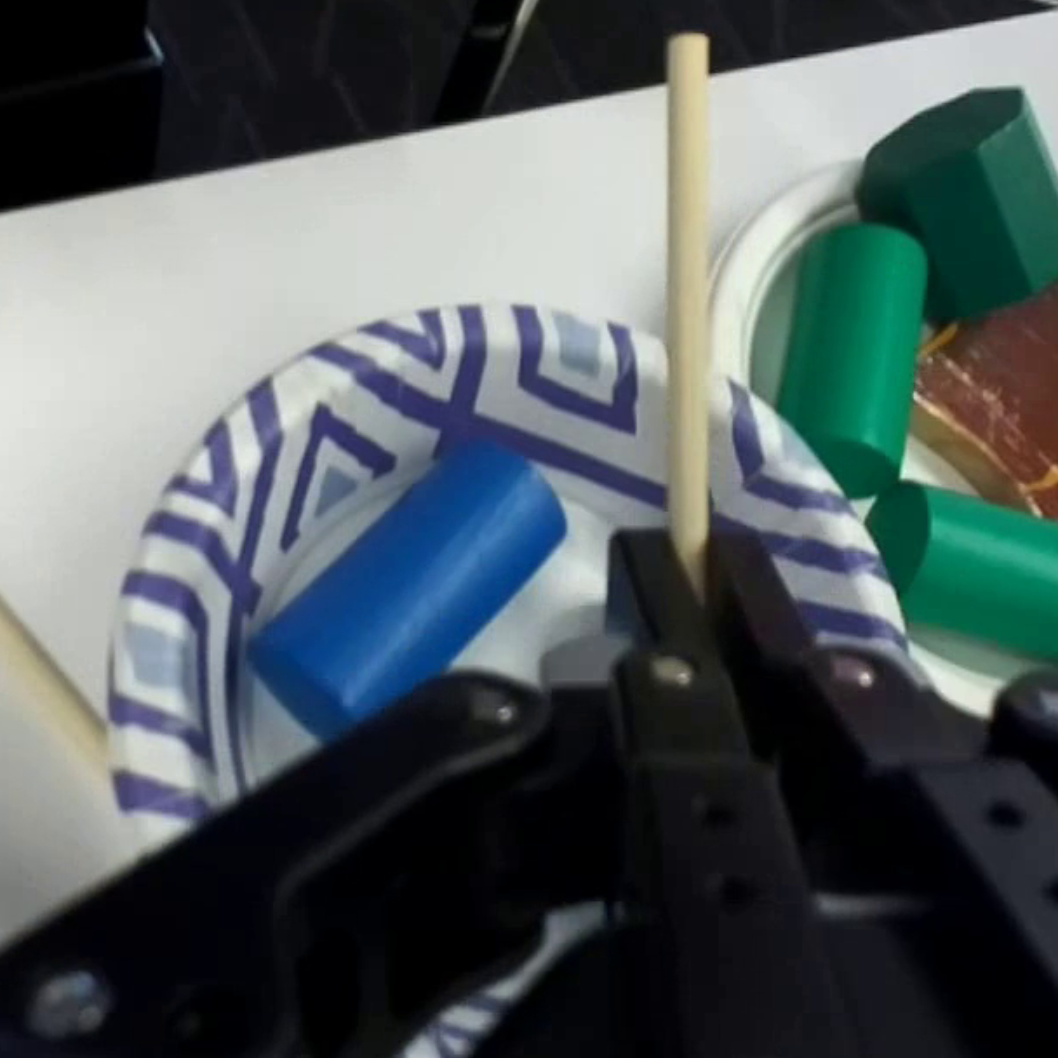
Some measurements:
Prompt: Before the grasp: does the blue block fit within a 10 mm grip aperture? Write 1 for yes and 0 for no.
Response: 0

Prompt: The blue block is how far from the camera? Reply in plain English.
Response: 227 mm or so.

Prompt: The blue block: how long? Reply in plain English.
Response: 64 mm end to end.

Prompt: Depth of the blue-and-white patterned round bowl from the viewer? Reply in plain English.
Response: Around 255 mm.

